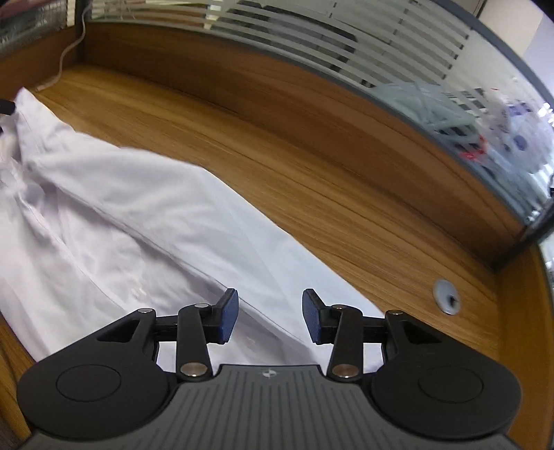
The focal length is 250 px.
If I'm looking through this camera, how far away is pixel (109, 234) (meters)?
0.220
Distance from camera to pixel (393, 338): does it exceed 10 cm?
no
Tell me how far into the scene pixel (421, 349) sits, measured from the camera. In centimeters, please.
5.9
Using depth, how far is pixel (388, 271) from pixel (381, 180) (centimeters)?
17.7
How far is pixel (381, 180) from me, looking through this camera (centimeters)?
40.6
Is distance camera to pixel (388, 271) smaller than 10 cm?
no
